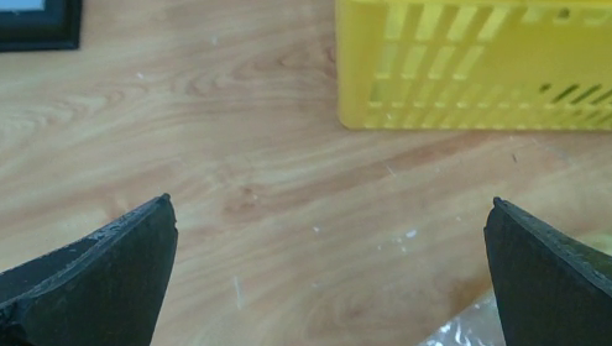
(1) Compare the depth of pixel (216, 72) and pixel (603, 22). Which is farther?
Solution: Pixel (216, 72).
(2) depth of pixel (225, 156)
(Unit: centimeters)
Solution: 40.8 cm.
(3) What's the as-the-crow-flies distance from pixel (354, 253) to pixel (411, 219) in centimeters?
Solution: 5.0 cm.
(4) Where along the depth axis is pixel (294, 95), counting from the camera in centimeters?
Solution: 42.5 cm.
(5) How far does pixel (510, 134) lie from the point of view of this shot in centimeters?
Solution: 42.2 cm.
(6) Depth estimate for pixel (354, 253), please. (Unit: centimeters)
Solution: 39.0 cm.
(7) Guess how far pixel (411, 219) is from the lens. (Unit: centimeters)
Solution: 39.9 cm.
